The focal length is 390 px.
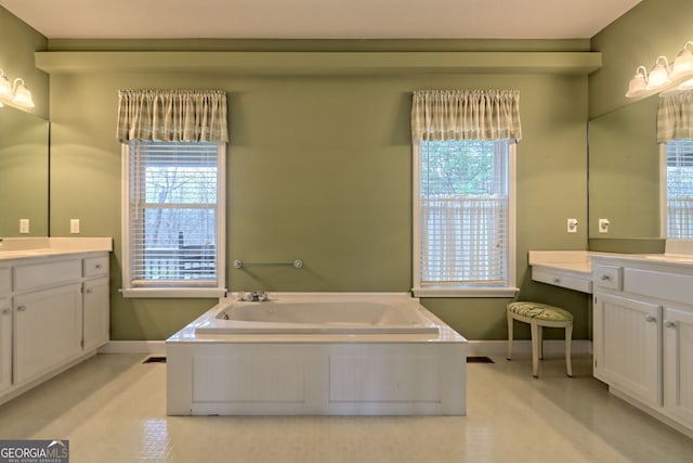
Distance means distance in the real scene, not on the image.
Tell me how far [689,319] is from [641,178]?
1.27 m

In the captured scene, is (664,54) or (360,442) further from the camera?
(664,54)

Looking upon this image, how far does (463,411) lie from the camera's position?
83.4 inches

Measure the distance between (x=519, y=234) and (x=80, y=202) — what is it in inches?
143

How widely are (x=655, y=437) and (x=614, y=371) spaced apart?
417mm

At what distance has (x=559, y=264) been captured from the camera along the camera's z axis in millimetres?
3129

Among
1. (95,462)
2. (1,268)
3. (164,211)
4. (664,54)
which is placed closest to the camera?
(95,462)

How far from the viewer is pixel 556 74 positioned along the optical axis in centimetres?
320

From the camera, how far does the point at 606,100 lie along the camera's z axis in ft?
10.00

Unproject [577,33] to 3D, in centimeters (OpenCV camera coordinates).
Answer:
(185, -159, 309)

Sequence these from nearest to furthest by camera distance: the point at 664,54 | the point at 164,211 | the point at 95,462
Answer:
the point at 95,462
the point at 664,54
the point at 164,211

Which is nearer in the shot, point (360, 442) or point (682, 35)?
point (360, 442)

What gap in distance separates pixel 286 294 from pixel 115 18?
2.42m

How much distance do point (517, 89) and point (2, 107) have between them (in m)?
3.86

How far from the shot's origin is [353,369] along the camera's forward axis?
2.11 m

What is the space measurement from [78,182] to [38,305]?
1176 mm

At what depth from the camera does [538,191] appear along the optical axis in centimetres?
323

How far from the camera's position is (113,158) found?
3174 mm

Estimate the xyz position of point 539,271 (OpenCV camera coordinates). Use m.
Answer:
(1.57, 0.32, 3.14)

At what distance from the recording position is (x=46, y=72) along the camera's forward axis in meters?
3.11

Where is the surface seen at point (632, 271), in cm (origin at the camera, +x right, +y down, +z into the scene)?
(158, 22, 213)

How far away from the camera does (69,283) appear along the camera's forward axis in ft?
8.85

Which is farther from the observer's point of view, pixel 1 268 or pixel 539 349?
pixel 539 349
